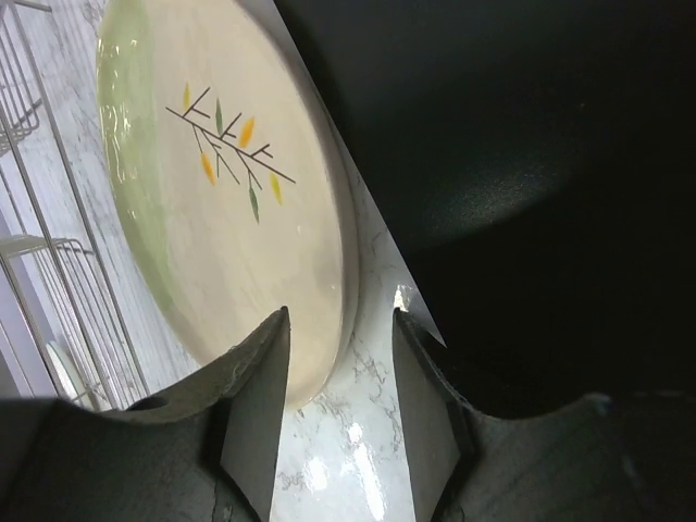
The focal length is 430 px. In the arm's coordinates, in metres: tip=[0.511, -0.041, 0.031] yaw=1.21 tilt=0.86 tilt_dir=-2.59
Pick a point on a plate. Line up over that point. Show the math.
Plate: pixel (233, 200)
Going straight down, the gripper lands at: (372, 303)
Offset right in the picture ≈ -0.081 m
Offset up in the picture ≈ 0.027 m
Picture right, in the arm's axes = (cos(yaw), sin(yaw)) = (cos(1.21), sin(1.21)) = (0.353, 0.936)
Picture up, in the arm's axes = (-sin(yaw), cos(yaw)) = (-0.936, 0.353)
Move = offset right * picture right + offset up * picture up = -0.081 * (0.353, 0.936) + 0.027 * (-0.936, 0.353) = (-0.054, -0.066) m
Target = tip + move = (0.511, -0.041) + (-0.054, -0.066) = (0.457, -0.107) m
Length of the move = sqrt((-0.054)^2 + (-0.066)^2) = 0.085 m
Already lined up (within 0.02 m)? 0.085 >= 0.02, so no
